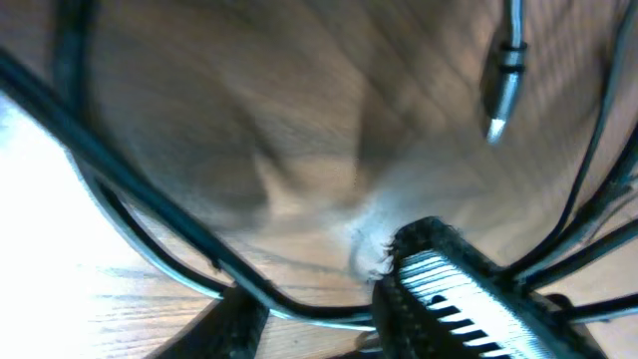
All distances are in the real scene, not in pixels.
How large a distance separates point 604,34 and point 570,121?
0.204ft

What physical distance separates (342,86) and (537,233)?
0.390m

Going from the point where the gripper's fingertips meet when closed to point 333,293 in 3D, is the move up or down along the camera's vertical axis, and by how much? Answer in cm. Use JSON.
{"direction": "down", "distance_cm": 3.4}

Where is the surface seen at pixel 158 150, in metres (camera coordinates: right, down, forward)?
(-0.038, -0.007, 0.075)

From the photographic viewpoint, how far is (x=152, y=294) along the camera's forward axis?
0.109 meters

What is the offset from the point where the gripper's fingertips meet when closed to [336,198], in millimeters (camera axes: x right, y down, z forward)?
(7, -26, 29)

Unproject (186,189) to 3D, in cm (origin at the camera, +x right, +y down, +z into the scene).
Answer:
(-3.6, 0.3, 8.7)

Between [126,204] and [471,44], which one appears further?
[471,44]

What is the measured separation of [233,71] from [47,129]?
37 mm

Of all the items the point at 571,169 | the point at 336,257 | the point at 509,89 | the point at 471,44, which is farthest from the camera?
the point at 571,169

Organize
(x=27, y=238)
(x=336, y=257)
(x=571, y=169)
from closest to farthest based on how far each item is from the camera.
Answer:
1. (x=27, y=238)
2. (x=336, y=257)
3. (x=571, y=169)

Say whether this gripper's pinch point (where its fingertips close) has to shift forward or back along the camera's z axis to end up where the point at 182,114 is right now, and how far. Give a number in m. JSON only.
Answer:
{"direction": "back", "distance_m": 0.024}

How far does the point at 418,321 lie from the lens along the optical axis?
0.218 ft

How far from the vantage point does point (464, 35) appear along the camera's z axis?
96 mm

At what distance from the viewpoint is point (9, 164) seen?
0.062 m

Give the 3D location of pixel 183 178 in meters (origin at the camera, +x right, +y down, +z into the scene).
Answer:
(-0.036, -0.001, 0.084)

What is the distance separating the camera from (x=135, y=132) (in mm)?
69

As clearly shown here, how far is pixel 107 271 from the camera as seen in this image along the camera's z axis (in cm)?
9.3

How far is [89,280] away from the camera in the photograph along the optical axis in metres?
0.092

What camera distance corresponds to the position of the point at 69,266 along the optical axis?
0.085 m

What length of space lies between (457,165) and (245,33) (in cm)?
12.0

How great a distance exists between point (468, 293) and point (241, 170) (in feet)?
0.231

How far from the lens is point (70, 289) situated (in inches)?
3.57

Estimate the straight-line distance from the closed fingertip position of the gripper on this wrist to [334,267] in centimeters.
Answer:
7.2

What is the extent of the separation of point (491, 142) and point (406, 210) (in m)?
0.052

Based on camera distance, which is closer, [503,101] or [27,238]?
[27,238]

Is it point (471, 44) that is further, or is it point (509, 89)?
point (509, 89)
